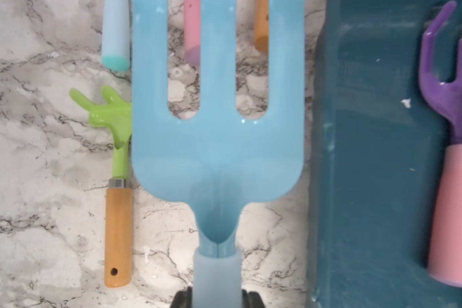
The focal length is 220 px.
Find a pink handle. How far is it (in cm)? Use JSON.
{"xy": [454, 229], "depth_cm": 16.9}
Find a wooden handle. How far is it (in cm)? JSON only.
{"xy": [119, 227], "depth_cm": 19.4}
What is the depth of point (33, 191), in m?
0.23
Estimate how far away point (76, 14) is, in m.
0.23
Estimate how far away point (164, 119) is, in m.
0.08
